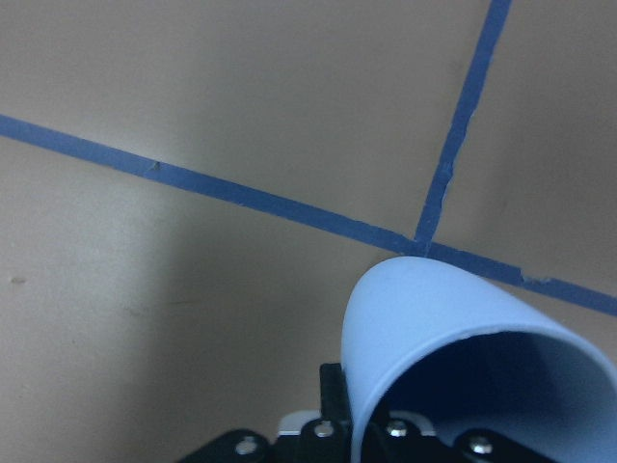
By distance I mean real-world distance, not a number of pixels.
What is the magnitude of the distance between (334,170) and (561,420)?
0.461 ft

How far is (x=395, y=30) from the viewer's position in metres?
0.22

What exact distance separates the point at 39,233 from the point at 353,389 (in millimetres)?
178

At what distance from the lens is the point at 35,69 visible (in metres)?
0.22

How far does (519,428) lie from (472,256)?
0.09 m

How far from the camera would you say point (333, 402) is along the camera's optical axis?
130mm

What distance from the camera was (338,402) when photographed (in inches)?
5.11

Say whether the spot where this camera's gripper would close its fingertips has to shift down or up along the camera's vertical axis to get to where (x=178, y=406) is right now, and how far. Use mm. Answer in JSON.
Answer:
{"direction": "down", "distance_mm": 33}

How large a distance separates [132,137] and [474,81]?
0.563 ft

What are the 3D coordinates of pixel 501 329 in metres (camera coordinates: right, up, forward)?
(0.063, -0.032, 0.148)

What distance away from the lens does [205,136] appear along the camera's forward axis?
0.22m

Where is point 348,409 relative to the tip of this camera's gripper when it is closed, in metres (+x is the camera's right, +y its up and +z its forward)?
(-0.002, 0.006, -0.030)

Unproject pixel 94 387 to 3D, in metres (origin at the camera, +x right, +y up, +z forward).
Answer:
(-0.112, -0.080, 0.232)

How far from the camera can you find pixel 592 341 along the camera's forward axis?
0.23 metres

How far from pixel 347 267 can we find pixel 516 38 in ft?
0.46

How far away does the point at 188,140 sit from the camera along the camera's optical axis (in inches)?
8.71

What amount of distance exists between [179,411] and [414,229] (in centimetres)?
15.4

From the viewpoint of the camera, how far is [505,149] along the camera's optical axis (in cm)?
22.5

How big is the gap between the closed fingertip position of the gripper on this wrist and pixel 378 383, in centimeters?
3.6

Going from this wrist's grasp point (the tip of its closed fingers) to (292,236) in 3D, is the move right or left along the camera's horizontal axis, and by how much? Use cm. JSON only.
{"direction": "left", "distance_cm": 2.2}

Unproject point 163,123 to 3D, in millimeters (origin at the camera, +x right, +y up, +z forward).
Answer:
(-73, 54, 220)

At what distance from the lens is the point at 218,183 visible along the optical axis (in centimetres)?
22.3
